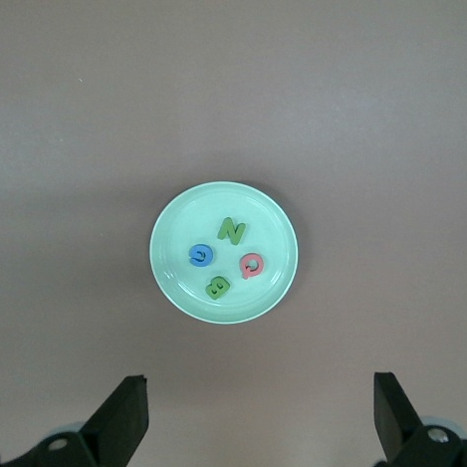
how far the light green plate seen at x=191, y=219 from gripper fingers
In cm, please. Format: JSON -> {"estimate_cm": 39.1}
